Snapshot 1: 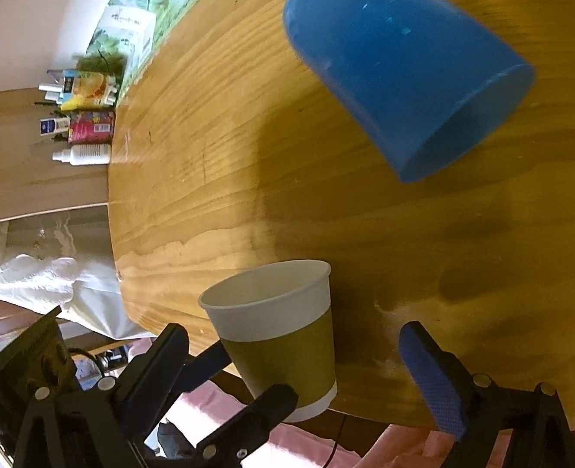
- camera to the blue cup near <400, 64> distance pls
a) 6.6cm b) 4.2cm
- a
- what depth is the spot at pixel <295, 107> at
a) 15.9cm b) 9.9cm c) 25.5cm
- a
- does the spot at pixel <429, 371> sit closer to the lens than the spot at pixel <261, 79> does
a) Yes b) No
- a
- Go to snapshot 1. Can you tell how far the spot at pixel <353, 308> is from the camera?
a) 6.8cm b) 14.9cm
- b
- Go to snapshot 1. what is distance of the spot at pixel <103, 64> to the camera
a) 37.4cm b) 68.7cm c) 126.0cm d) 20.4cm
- a
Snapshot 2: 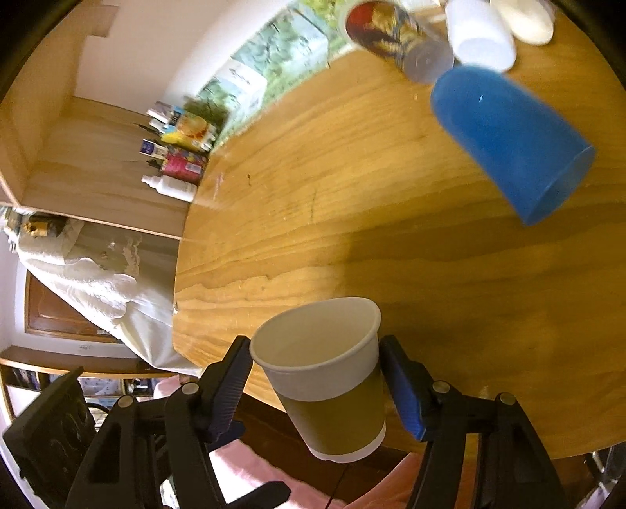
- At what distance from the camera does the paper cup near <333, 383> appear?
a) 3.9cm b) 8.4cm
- b
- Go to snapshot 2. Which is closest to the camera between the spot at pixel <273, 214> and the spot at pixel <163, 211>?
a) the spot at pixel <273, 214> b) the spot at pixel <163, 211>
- a
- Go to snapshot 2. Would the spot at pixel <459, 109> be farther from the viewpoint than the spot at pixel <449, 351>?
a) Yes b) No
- b
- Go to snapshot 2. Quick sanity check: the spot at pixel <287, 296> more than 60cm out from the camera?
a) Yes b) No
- b
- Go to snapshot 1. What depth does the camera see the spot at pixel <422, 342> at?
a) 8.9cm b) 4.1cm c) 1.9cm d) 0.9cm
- a
